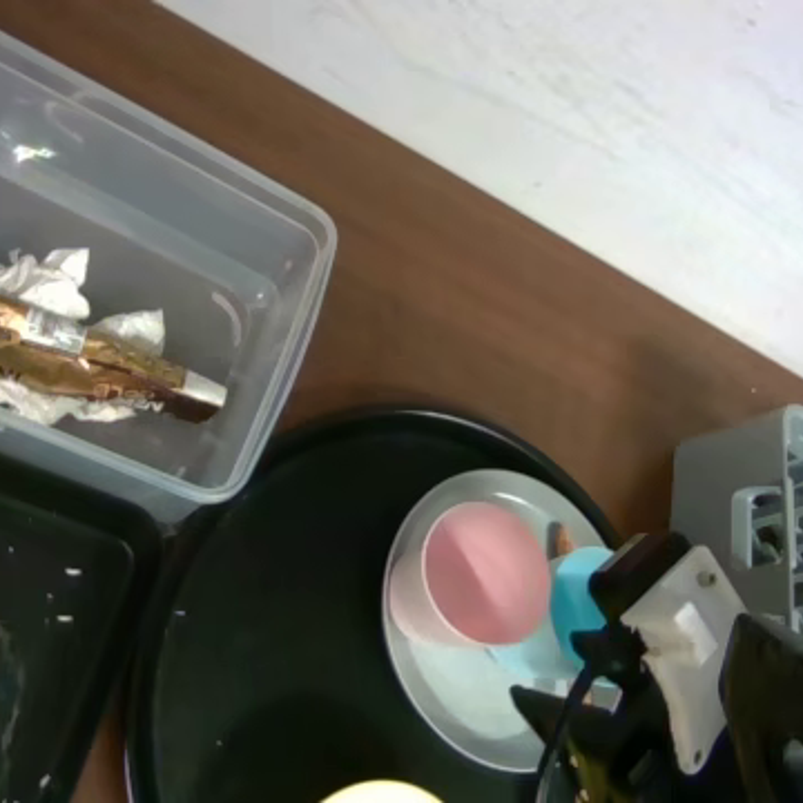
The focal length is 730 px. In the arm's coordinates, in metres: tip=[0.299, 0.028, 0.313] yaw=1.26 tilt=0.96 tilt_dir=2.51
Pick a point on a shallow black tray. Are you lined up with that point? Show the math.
Shallow black tray: pixel (275, 717)
Going straight down, the gripper lands at: (108, 716)
Error right in the picture ~ 0.090 m
Error up in the picture ~ 0.003 m
Picture right, in the arm's axes = (cos(yaw), sin(yaw)) = (cos(1.26), sin(1.26)) = (0.306, 0.952)
Picture up, in the arm's axes = (-sin(yaw), cos(yaw)) = (-0.952, 0.306)
Move = error right * picture right + error up * picture up = 0.090 * (0.306, 0.952) + 0.003 * (-0.952, 0.306) = (0.025, 0.087) m
Target = tip + move = (0.299, 0.028) + (0.025, 0.087) = (0.324, 0.115) m
Distance to move = sqrt(0.025**2 + 0.087**2) = 0.091 m
Lined up (within 0.02 m)? 0.091 >= 0.02, so no
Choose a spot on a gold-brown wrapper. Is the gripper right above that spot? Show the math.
Gold-brown wrapper: pixel (3, 335)
Going straight down, the gripper lands at: (108, 716)
Error right in the picture ~ -0.084 m
Error up in the picture ~ 0.174 m
Picture right, in the arm's axes = (cos(yaw), sin(yaw)) = (cos(1.26), sin(1.26)) = (0.306, 0.952)
Picture up, in the arm's axes = (-sin(yaw), cos(yaw)) = (-0.952, 0.306)
Move = error right * picture right + error up * picture up = -0.084 * (0.306, 0.952) + 0.174 * (-0.952, 0.306) = (-0.191, -0.027) m
Target = tip + move = (0.299, 0.028) + (-0.191, -0.027) = (0.108, 0.001) m
Distance to move = sqrt((-0.191)**2 + (-0.027)**2) = 0.193 m
Lined up (within 0.02 m)? 0.193 >= 0.02, so no
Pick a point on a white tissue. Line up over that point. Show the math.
White tissue: pixel (36, 282)
Going straight down, the gripper lands at: (108, 716)
Error right in the picture ~ -0.075 m
Error up in the picture ~ 0.208 m
Picture right, in the arm's axes = (cos(yaw), sin(yaw)) = (cos(1.26), sin(1.26)) = (0.306, 0.952)
Picture up, in the arm's axes = (-sin(yaw), cos(yaw)) = (-0.952, 0.306)
Move = error right * picture right + error up * picture up = -0.075 * (0.306, 0.952) + 0.208 * (-0.952, 0.306) = (-0.221, -0.008) m
Target = tip + move = (0.299, 0.028) + (-0.221, -0.008) = (0.078, 0.020) m
Distance to move = sqrt((-0.221)**2 + (-0.008)**2) = 0.221 m
Lined up before the move (within 0.02 m)? 0.221 >= 0.02, so no
